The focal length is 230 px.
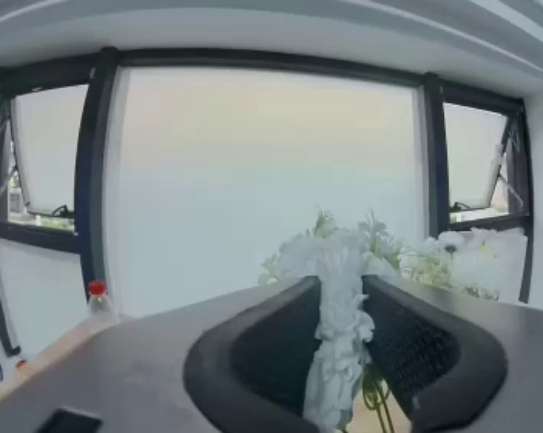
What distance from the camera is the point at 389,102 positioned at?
0.983 meters

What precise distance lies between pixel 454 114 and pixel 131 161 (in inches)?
68.92

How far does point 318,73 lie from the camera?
0.944 meters

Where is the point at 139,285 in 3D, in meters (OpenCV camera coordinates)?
(-0.623, 0.337, 1.099)

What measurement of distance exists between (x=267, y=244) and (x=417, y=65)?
1138mm

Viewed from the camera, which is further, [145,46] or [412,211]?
[412,211]

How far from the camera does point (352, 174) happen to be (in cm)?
103.8

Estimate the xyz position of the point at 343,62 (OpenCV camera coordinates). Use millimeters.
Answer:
(308, -717, 891)

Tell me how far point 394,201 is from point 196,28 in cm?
118.0

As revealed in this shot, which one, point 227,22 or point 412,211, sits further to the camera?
point 412,211

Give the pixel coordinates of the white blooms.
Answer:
(335, 327)

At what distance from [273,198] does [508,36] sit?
4.983ft

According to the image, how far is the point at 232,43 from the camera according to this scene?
0.835 m

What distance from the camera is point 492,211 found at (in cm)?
124.1

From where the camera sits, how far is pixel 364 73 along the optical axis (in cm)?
90.8

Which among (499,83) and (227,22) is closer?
(227,22)

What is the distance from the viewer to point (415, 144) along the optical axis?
101.5cm

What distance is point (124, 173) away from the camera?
3.363ft
